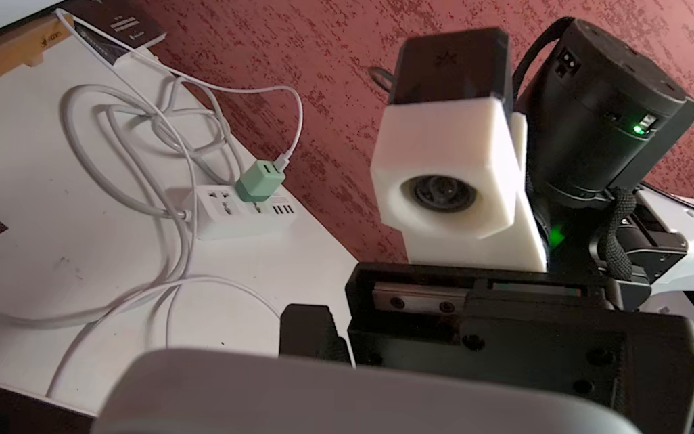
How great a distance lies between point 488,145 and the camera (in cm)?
11.1

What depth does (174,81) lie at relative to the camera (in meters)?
0.66

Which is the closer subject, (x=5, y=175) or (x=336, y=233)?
(x=5, y=175)

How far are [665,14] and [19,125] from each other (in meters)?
0.75

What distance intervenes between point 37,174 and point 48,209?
3.7cm

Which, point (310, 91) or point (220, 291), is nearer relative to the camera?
point (220, 291)

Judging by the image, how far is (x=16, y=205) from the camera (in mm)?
385

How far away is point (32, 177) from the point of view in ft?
1.35

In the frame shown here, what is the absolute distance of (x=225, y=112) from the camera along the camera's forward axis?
752 mm

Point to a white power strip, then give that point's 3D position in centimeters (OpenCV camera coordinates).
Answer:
(240, 210), at (-12.1, -0.6, 53.9)

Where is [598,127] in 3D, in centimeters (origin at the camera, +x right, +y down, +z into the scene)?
(10.9, -3.6, 19.1)

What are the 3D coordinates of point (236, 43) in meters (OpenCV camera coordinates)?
(-0.163, -0.244, 0.706)

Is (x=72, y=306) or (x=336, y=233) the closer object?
(x=72, y=306)

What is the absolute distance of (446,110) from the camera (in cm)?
11.9

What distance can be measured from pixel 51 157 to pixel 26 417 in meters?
0.23

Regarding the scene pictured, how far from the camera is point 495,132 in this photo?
0.11 metres

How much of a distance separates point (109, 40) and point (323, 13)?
0.28 metres

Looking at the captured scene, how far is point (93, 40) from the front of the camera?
1.881ft
